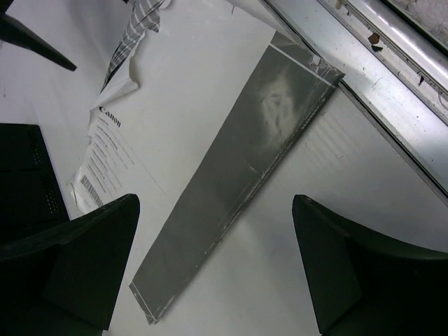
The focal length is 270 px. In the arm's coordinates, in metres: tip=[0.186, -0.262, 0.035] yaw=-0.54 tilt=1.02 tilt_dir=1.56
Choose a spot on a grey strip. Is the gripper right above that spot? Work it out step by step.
Grey strip: pixel (238, 161)
Where the gripper would land: (255, 193)
Offset right in the picture ≈ -0.013 m
Offset up in the picture ≈ 0.021 m
Picture right, in the arm's axes = (cos(yaw), sin(yaw)) = (cos(-0.54), sin(-0.54)) = (0.858, -0.514)
Picture up, in the arm's axes = (-sin(yaw), cos(yaw)) = (0.514, 0.858)
Move = offset right × picture right + offset up × picture up = -0.013 × (0.858, -0.514) + 0.021 × (0.514, 0.858) = (0.000, 0.025) m
New position = tip + move = (0.186, -0.262) + (0.000, 0.025) = (0.186, -0.237) m
Length of the move = √(0.000² + 0.025²) = 0.025 m
Lined up (within 0.02 m)? 0.025 ≥ 0.02, so no
